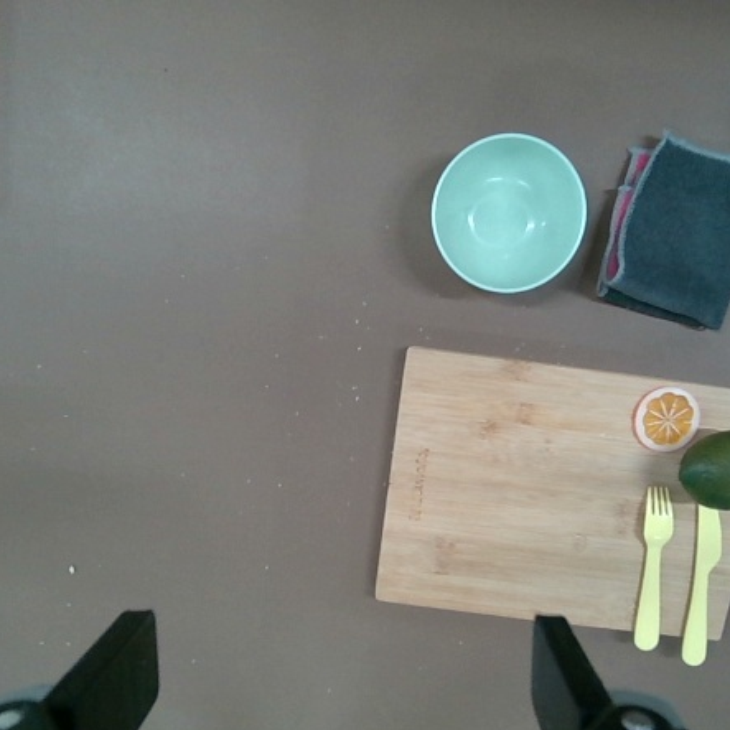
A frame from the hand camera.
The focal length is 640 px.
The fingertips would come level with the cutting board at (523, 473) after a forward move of 40.0 centimetres.
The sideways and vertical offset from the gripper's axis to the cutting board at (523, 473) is 13.1 centimetres to the right and 5.4 centimetres down.
